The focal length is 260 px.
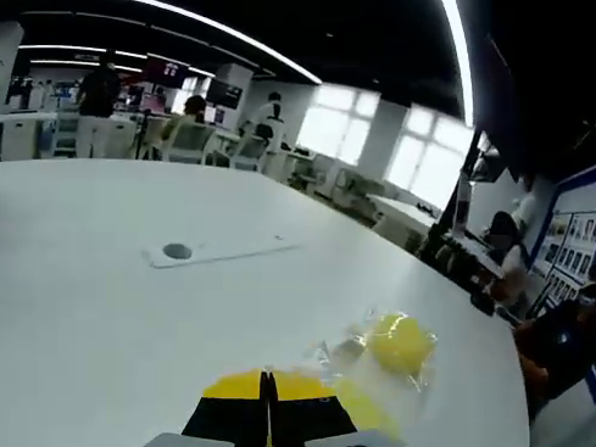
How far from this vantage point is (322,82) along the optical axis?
547.0 centimetres

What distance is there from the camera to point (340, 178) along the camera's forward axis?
5.167m

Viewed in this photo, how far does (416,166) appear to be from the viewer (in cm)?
452.4

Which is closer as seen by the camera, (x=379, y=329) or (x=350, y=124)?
(x=379, y=329)

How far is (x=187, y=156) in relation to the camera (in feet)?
7.703

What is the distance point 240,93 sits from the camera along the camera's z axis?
3386 mm

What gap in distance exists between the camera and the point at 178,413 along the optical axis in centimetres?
12.8

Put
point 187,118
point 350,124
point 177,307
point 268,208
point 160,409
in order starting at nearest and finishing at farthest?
1. point 160,409
2. point 177,307
3. point 268,208
4. point 187,118
5. point 350,124

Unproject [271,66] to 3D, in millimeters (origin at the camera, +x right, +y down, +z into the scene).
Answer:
(-537, -3916, 5523)

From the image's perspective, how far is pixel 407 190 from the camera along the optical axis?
4614 mm

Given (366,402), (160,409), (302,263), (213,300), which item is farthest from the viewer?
(302,263)

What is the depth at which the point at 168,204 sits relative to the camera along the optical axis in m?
0.468

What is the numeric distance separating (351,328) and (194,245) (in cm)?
25.1

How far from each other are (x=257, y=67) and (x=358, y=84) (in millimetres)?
2652

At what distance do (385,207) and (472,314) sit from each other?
5.639 feet

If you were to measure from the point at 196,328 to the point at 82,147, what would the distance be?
2.612 metres

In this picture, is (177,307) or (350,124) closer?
(177,307)

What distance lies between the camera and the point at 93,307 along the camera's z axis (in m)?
0.174

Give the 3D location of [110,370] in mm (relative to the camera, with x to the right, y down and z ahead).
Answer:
(-138, 108, 130)

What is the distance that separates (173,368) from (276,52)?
5.027 m

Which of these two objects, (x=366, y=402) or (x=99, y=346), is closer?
(x=99, y=346)

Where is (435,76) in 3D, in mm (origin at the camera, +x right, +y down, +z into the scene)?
(2248, -2385, 3197)

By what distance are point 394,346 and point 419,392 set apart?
71 millimetres
